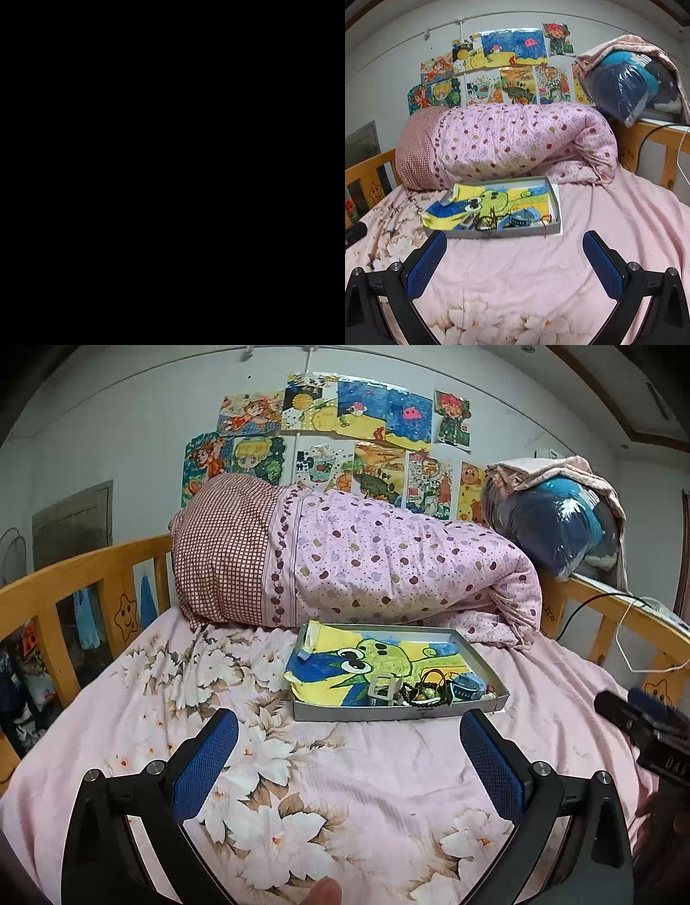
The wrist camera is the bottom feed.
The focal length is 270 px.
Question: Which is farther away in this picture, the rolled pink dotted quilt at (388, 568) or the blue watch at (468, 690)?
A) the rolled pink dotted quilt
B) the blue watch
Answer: A)

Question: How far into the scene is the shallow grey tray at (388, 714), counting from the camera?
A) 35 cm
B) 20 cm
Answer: A)

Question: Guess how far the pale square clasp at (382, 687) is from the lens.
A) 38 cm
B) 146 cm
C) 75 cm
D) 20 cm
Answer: A)

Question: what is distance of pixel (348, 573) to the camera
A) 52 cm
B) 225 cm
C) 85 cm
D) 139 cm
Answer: A)

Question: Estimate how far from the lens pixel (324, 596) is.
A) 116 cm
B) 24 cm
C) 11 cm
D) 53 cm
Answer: D)

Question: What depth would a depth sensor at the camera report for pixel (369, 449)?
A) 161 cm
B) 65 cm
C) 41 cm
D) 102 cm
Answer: D)

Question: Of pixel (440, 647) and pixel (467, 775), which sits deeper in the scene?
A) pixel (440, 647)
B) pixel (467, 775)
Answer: A)

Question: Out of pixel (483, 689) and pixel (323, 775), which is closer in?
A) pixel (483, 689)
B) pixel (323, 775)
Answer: B)

